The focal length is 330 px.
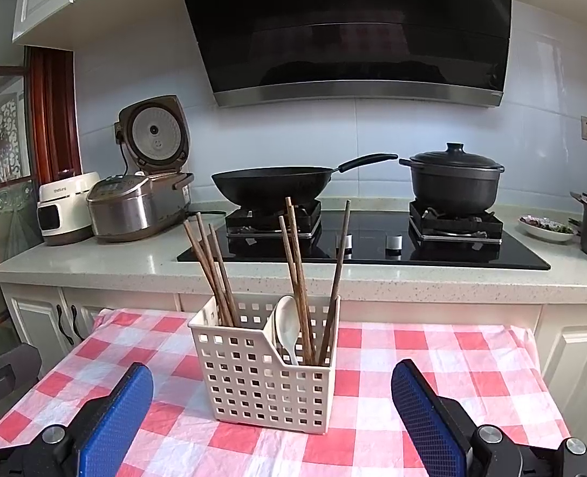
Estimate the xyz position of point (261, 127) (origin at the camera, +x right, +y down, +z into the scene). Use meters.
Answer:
(-0.103, -0.383, 1.101)

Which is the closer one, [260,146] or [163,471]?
[163,471]

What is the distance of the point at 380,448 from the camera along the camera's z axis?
312mm

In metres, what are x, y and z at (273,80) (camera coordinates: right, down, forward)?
(-0.052, -0.482, 0.930)

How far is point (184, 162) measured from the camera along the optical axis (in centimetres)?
109.7

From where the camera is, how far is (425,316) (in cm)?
55.5

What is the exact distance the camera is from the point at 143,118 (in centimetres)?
102.9

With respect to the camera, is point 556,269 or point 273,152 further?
point 273,152

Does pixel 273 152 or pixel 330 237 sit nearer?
pixel 330 237

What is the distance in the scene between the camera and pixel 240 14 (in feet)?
2.55

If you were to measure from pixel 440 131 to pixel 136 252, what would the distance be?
0.99m

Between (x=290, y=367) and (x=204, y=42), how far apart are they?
36.53 inches

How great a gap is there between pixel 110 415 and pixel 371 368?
0.45 meters

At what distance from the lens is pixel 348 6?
73.2cm

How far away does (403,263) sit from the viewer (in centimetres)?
60.1

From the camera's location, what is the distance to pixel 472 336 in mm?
509

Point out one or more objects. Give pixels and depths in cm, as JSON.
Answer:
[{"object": "white spoon", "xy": [286, 327], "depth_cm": 38.2}, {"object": "white slotted caddy", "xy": [265, 381], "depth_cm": 32.7}]

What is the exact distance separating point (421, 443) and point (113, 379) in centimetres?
51.1
